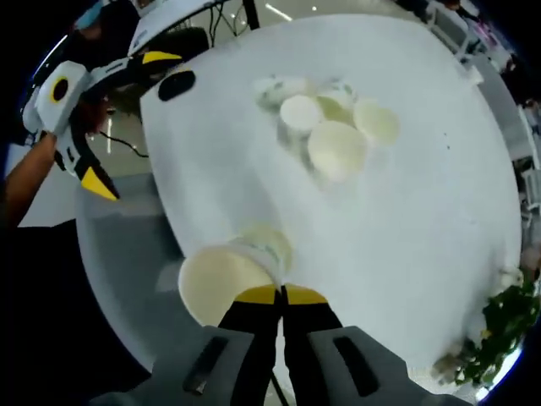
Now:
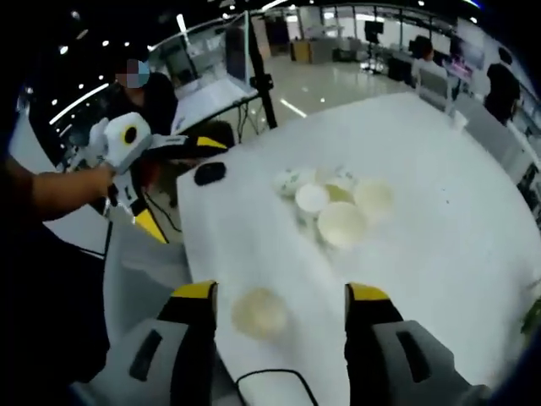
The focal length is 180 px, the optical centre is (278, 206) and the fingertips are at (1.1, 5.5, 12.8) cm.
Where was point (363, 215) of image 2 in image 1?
[363, 141]
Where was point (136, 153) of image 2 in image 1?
[72, 103]
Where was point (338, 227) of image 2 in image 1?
[331, 152]
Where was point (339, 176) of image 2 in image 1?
[335, 88]
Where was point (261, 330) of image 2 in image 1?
[239, 275]
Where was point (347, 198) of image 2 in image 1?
[345, 117]
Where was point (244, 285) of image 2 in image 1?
[218, 213]
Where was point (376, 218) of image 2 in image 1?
[379, 149]
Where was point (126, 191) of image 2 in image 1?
[68, 153]
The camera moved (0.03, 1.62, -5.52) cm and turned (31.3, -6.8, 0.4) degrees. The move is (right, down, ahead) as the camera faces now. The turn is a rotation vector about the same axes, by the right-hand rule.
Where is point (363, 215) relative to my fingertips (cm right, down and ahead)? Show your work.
Match in image 1: (363, 141)
Lens distortion: too large to triangulate
Depth ≈ 25.4 cm
Right of the camera ≈ 13.1 cm
Down from the camera ≈ 1.4 cm
Offset = (right, down, depth) − fingertips = (13.1, 1.4, 25.4) − (1.1, 5.5, 12.8) = (12.0, -4.1, 12.6) cm
If I closed now, would that point be between the fingertips? no
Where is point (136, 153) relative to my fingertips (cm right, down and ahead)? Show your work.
Match in image 1: (72, 103)
Lens distortion: too large to triangulate
Depth ≈ 19.0 cm
Right of the camera ≈ -20.4 cm
Down from the camera ≈ -7.6 cm
Offset = (right, down, depth) − fingertips = (-20.4, -7.6, 19.0) − (1.1, 5.5, 12.8) = (-21.5, -13.1, 6.2) cm
If I closed now, would that point be between the fingertips? no
